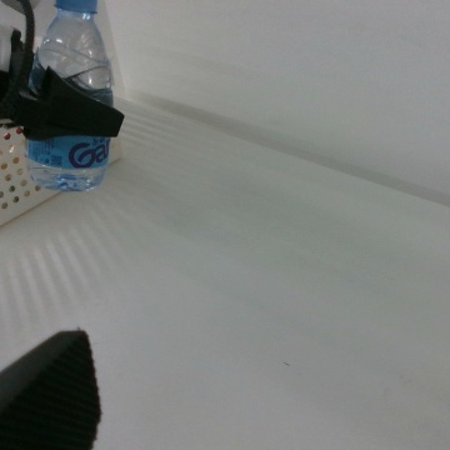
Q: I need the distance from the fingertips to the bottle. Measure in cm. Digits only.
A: 37.7
